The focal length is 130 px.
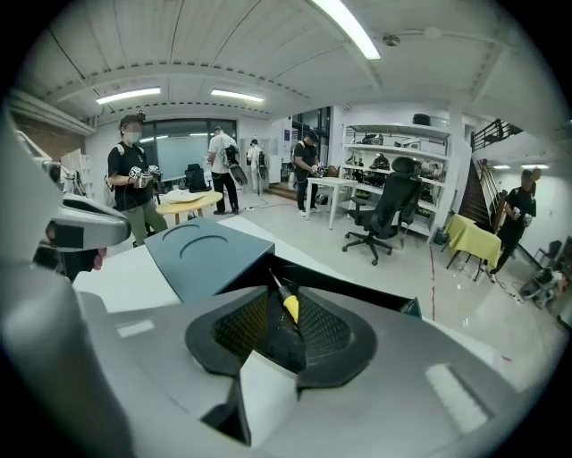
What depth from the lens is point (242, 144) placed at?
4.069 meters

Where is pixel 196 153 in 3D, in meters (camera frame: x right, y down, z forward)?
(-2.880, -2.323, 3.654)

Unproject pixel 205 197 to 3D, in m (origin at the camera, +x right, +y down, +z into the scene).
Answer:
(-0.720, -0.249, 1.113)

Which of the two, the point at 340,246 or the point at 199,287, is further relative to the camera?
the point at 340,246

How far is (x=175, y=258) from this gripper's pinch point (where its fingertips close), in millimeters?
170

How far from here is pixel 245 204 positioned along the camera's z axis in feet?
11.113

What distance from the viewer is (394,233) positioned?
126.1cm

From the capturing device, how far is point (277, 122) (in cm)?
464.8

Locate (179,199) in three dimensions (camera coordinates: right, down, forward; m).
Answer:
(-0.869, -0.204, 0.944)

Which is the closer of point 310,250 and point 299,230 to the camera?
point 310,250

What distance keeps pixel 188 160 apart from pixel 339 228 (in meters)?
4.766

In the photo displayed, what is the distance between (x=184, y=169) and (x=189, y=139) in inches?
39.44

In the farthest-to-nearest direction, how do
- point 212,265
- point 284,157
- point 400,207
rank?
point 284,157 → point 400,207 → point 212,265

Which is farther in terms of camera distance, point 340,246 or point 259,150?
point 259,150

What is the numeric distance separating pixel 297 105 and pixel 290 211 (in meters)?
3.429

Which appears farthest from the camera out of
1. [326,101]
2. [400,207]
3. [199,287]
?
[326,101]

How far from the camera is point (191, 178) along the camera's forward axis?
10.898ft

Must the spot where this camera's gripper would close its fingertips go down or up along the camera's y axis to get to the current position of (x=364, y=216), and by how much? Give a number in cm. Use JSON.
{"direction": "up", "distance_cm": 14.1}

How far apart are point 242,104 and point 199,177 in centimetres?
266.6

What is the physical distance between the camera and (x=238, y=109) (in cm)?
356.9

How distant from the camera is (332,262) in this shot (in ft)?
4.812

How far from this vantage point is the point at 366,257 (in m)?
1.529

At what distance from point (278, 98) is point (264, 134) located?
1.599 meters

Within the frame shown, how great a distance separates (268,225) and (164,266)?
84.43 inches

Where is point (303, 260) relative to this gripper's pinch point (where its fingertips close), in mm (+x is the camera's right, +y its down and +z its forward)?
(48, 26, 181)

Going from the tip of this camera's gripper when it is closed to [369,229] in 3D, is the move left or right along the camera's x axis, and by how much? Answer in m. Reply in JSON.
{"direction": "right", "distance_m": 0.970}

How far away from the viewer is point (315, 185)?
8.484 feet
